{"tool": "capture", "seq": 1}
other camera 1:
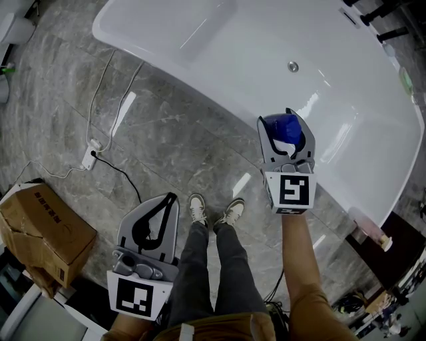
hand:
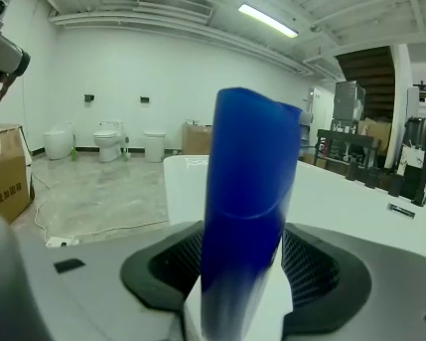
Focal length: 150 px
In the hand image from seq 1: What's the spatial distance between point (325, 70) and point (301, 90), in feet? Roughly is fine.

3

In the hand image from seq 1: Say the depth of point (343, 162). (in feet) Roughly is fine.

6

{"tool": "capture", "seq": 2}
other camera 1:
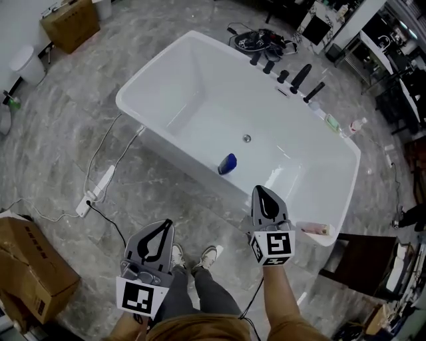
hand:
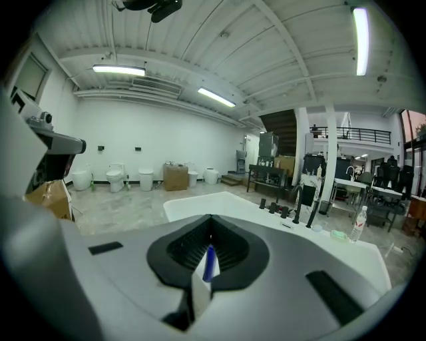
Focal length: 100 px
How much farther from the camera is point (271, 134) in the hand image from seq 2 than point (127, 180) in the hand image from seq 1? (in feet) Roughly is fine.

4

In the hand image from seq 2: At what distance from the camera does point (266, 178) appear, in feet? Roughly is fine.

9

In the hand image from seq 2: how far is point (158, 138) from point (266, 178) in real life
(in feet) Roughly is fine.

12

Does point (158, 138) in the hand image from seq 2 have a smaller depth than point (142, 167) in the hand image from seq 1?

No

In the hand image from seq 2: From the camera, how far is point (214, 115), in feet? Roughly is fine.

11

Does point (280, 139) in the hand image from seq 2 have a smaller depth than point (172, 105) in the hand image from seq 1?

No

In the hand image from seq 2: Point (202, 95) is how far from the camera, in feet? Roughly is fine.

9

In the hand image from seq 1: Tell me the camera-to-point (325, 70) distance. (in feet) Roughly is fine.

9

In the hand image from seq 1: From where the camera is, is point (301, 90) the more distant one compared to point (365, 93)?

Yes

